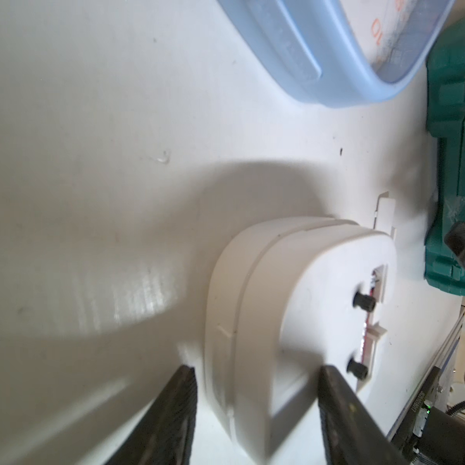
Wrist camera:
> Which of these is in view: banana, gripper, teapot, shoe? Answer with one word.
Gripper
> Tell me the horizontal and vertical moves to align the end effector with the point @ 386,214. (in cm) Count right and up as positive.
9.7, 1.1
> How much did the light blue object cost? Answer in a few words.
Can't tell from the photo.
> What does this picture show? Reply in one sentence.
A white rounded plastic device lies on a pale surface between dark gripper fingers, with a light blue object and a green object near the edges.
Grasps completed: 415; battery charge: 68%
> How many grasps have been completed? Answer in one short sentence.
415 grasps have been completed.
